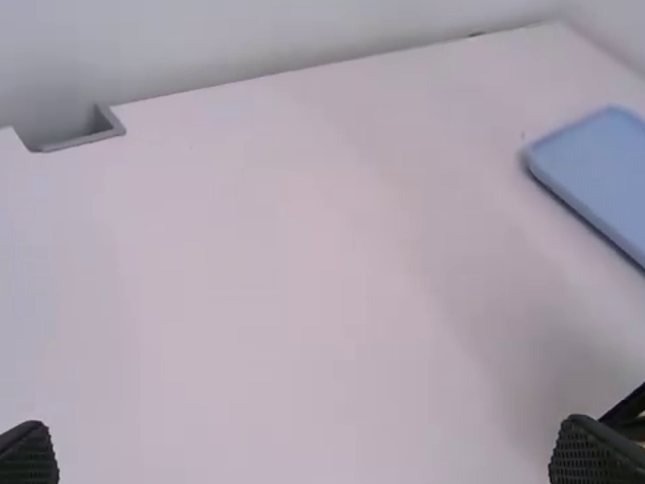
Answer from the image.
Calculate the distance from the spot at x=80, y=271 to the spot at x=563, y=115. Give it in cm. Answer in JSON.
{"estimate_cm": 55.7}
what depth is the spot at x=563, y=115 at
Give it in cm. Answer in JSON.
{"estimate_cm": 61.7}
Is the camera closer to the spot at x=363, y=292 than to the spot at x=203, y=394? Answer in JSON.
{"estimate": false}
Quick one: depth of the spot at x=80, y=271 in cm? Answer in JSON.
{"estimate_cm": 27.8}
